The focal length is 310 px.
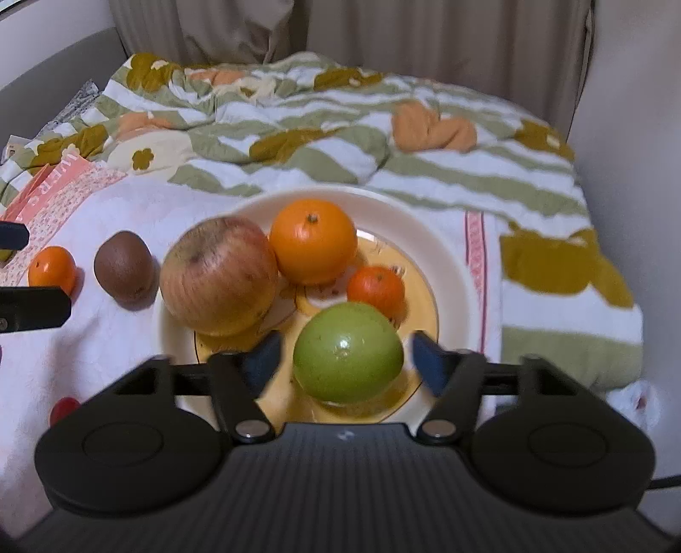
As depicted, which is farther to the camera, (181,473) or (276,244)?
(276,244)

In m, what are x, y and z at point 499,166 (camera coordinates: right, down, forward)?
(0.348, -0.212, 0.631)

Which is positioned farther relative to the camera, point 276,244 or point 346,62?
point 346,62

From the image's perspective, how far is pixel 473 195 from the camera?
1.906 ft

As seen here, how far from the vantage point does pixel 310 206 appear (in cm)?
20.1

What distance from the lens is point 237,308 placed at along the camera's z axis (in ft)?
0.524

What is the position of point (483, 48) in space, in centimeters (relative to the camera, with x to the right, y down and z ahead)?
(53.5, -81.7, 92.7)

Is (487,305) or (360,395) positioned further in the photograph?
(487,305)

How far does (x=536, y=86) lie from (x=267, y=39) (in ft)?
3.646

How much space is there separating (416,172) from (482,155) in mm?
182

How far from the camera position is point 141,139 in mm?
695

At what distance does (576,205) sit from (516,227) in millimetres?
218

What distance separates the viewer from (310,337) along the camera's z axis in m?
0.133

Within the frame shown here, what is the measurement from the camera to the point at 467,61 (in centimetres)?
99.8

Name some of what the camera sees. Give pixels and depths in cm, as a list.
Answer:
- plate (451, 272): 20.0 cm
- kiwi (124, 266): 20.0 cm

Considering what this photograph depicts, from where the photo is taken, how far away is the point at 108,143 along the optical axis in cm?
76.2

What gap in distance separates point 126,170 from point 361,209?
0.730 meters

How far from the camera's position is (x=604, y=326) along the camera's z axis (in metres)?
0.288
